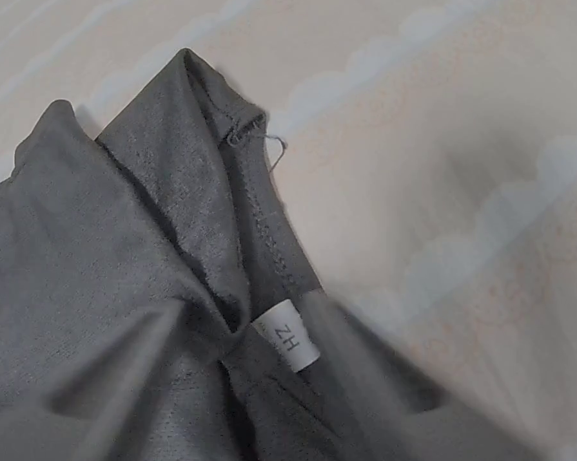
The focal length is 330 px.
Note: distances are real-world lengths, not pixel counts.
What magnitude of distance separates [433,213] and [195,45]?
0.13 metres

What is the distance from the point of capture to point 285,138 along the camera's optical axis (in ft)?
0.40

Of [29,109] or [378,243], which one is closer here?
[378,243]

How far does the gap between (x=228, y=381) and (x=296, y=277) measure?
0.177 feet

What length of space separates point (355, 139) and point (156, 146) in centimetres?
8.5

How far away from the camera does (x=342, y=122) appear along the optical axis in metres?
0.12

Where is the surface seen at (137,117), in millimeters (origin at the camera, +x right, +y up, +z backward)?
(-67, 48, -133)

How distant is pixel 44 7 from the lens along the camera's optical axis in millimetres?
193

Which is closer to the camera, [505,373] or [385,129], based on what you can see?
[505,373]

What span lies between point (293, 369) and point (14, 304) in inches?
6.15

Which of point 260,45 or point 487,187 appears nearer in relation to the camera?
point 487,187

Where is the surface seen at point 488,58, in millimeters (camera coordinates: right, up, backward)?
(82, 61, -111)

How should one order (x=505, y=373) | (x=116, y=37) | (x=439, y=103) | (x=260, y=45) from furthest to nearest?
(x=116, y=37) > (x=260, y=45) > (x=439, y=103) > (x=505, y=373)

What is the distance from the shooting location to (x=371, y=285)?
10.6cm

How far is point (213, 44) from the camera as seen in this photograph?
0.14 m

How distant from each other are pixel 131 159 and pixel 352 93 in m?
0.11

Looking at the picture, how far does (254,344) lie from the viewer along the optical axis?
126mm

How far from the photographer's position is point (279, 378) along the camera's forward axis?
125 millimetres

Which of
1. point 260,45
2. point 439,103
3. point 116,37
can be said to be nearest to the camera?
point 439,103

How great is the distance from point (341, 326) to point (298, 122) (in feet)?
0.24

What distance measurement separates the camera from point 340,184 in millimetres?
114

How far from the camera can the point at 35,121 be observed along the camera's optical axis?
0.512 feet

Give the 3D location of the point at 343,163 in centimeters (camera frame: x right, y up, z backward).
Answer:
(1.9, 2.3, -11.6)
